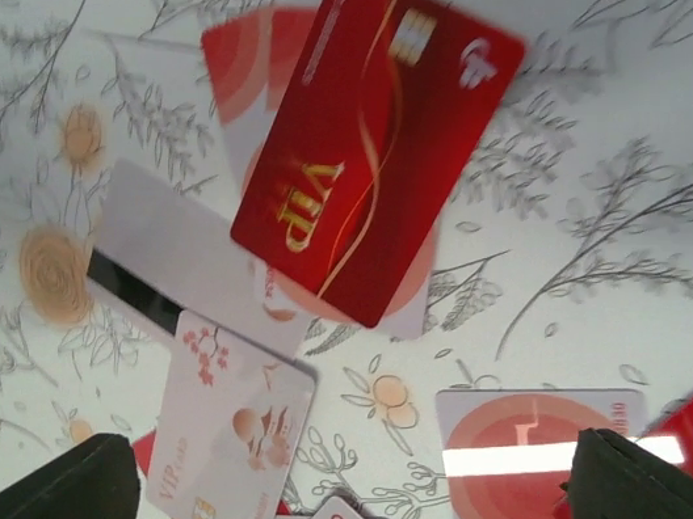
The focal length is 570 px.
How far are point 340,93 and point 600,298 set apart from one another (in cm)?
8.5

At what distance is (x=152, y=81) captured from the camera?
17.7cm

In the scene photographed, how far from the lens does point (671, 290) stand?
5.16 inches

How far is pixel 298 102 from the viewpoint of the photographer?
0.157 m

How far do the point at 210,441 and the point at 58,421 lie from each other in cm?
7.9

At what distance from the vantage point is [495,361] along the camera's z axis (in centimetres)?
15.1

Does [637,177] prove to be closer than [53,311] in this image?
Yes

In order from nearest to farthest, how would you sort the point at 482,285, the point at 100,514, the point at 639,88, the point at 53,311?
the point at 100,514 < the point at 639,88 < the point at 482,285 < the point at 53,311

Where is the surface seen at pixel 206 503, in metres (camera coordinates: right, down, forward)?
(-0.051, 0.089, 0.204)

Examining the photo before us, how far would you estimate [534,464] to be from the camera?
152 millimetres

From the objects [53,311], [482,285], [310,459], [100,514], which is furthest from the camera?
[53,311]

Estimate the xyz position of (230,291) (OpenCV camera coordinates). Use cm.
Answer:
(-3.7, 1.0, 18.1)

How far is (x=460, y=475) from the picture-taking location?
0.162 meters

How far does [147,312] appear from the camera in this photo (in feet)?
0.649

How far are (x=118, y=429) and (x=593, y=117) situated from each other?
0.646 feet

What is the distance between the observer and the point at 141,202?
0.618 ft

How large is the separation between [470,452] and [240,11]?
142 mm

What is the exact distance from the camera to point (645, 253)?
0.432 ft

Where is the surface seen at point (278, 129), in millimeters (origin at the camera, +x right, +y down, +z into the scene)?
(-19, -37, 161)

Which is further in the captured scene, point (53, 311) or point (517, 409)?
point (53, 311)

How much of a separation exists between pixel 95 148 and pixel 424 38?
0.119 m

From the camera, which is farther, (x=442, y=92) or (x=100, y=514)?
(x=442, y=92)
